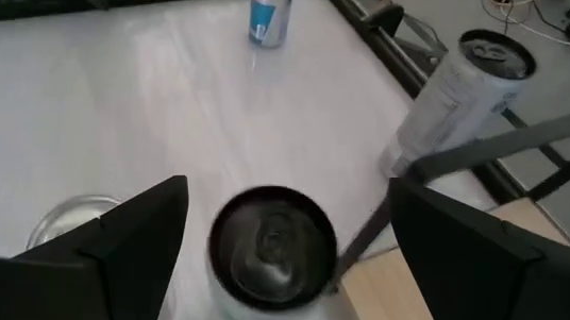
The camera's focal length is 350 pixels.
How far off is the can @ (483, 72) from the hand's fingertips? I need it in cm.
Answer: 20.2 centimetres
